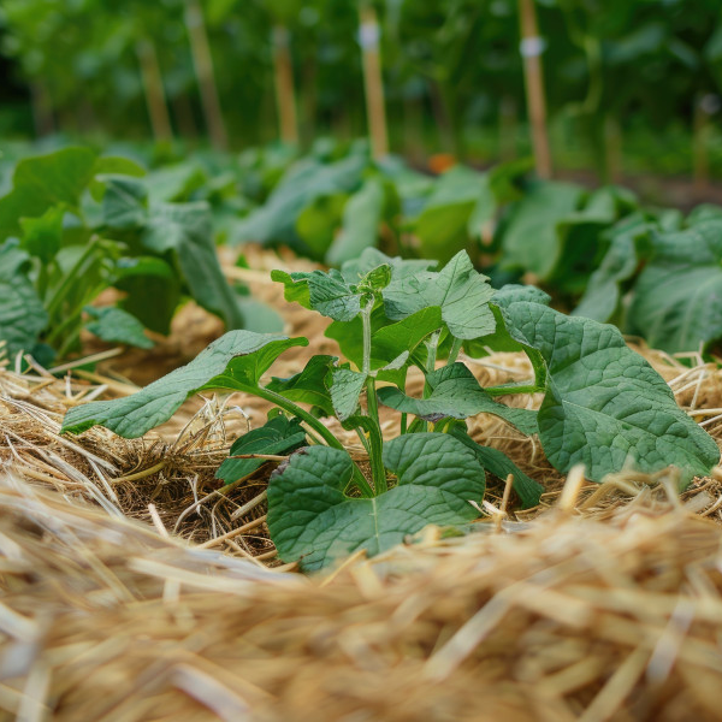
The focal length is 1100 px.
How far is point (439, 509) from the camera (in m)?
1.784
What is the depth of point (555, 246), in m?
2.829
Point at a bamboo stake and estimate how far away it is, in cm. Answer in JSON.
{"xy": [373, 81], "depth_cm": 421.4}
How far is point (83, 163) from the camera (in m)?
2.555
